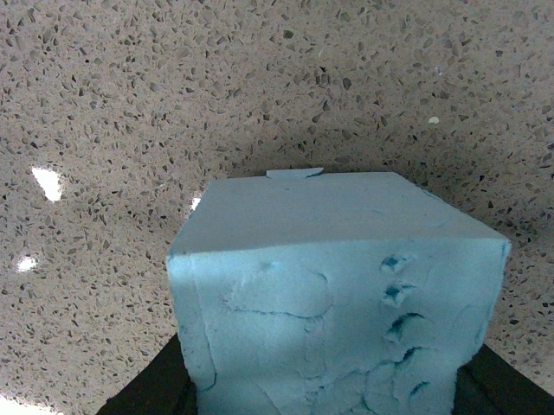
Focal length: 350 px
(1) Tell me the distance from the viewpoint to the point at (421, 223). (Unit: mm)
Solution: 64 mm
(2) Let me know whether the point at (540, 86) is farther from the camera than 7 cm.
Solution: yes
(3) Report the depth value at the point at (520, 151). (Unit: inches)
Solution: 4.1 in
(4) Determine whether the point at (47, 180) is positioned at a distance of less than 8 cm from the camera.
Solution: no
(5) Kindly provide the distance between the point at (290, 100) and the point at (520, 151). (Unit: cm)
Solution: 7.1 cm
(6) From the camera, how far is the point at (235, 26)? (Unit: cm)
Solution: 10.1 cm
